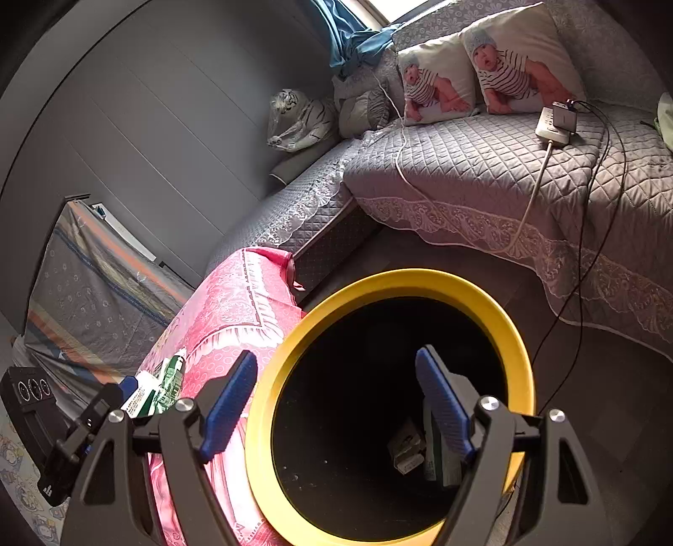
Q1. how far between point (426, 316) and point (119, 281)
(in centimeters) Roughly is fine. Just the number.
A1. 180

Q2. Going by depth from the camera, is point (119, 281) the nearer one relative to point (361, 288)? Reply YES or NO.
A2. NO

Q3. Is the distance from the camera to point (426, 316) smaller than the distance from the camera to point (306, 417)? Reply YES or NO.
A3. YES

